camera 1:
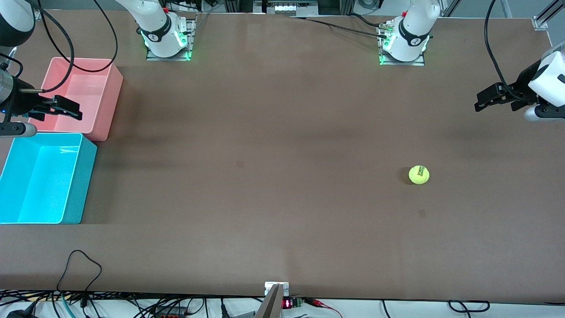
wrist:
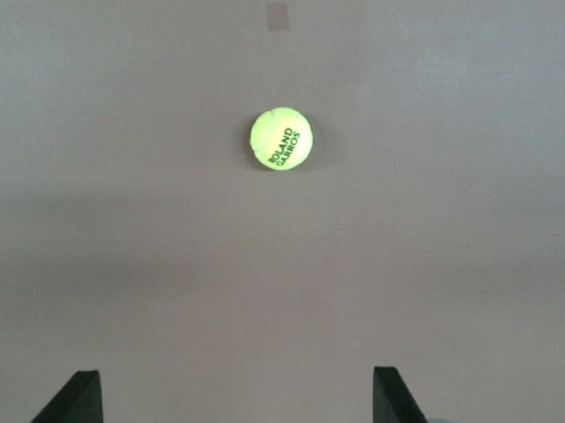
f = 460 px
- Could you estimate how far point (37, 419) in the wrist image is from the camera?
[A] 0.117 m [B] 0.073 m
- A
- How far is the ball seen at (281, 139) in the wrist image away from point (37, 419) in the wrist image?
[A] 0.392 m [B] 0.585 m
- A
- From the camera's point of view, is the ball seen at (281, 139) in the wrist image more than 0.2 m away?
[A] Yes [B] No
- A
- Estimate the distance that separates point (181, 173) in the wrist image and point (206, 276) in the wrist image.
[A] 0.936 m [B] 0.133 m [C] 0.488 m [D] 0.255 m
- B
